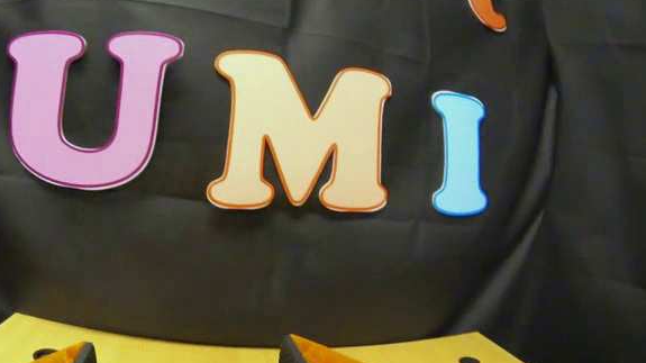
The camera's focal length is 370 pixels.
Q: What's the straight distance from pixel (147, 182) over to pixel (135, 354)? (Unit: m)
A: 0.340
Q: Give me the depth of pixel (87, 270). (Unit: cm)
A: 49.3
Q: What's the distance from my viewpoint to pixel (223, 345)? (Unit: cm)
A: 59.5
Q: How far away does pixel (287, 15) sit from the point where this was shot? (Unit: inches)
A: 24.3
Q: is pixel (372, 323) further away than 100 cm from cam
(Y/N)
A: N.
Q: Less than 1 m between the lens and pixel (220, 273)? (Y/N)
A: Y.
